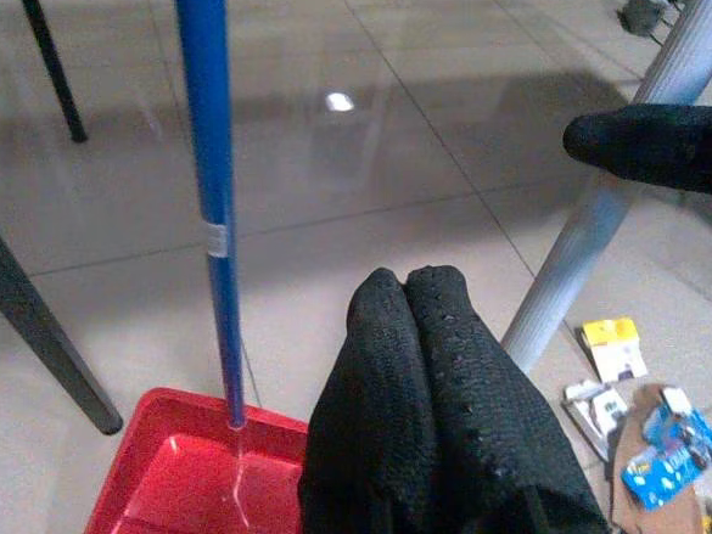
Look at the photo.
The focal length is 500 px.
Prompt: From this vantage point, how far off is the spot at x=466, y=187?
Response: 96.5 cm

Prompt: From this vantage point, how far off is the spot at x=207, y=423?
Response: 57.7 cm

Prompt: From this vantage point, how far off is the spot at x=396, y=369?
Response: 6.2 cm

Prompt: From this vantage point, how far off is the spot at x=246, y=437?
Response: 60.2 cm

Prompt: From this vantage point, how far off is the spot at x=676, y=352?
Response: 84.2 cm

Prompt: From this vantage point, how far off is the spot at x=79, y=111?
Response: 91.9 cm

